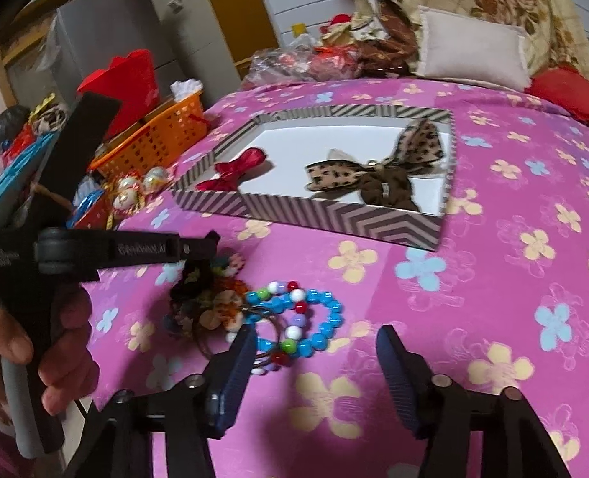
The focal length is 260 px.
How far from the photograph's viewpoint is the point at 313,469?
0.323 feet

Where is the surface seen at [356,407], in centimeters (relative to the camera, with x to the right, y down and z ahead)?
(3.4, 9.4, 11.9)

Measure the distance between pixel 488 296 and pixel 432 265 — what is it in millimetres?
49

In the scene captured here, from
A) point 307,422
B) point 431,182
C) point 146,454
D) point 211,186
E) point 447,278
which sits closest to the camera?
point 146,454

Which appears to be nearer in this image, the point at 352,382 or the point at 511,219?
the point at 352,382

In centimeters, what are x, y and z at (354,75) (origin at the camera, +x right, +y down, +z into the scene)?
(19.4, -57.4, 74.5)

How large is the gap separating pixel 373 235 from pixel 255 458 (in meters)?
0.180

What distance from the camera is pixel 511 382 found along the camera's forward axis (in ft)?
0.301

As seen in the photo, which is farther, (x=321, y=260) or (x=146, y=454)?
(x=321, y=260)

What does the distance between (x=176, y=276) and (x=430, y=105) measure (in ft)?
1.495

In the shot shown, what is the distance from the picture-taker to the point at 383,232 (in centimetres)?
18.8

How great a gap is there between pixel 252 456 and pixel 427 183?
271 millimetres

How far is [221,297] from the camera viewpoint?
0.187 m

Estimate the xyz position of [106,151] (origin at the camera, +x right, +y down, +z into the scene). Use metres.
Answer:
(-0.430, -0.213, 0.452)

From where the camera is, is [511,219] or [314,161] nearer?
[511,219]

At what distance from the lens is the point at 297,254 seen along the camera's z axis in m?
0.215

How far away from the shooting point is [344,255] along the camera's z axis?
0.657ft

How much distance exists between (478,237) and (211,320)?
21.9cm

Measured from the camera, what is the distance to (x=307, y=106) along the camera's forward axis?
51.9 cm

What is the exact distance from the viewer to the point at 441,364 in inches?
4.69

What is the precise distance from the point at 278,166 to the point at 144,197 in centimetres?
27.2

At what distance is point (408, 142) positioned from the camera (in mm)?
211

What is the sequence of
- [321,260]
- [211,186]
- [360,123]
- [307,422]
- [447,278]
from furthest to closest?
[360,123]
[211,186]
[321,260]
[447,278]
[307,422]
